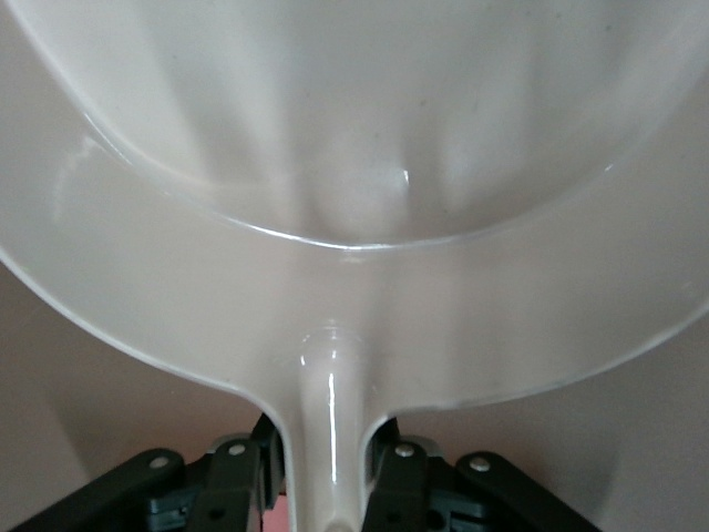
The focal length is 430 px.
Pixel column 186, row 235 further away than pixel column 170, row 307? True or false? Answer: True
Does the camera see pixel column 389, row 32 from a shorter distance than the dustpan seen at column 355, row 167? True or false? Answer: True
From pixel column 425, row 196, how far is the dustpan seen at column 355, row 167? No need to be exact. Answer: 3 cm
What's the range from the camera to pixel column 425, row 196? No need to be exact. Answer: 17 cm
